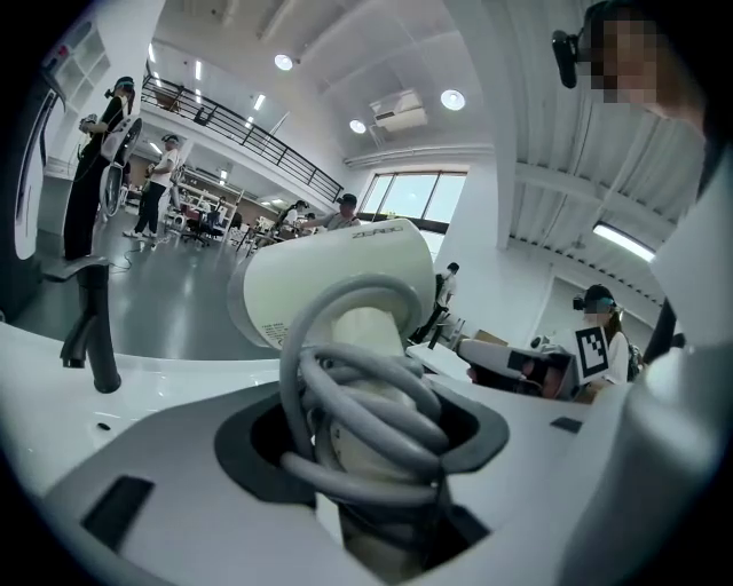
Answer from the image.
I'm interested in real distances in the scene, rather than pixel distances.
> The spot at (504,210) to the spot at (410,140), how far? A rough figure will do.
around 4.3 m
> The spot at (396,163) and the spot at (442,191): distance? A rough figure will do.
around 1.9 m
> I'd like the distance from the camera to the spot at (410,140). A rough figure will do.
around 4.2 m
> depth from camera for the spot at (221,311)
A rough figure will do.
around 1.2 m
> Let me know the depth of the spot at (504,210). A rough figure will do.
around 1.8 m
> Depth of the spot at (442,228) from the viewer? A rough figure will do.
around 4.0 m
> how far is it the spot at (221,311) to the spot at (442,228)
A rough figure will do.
around 4.6 m
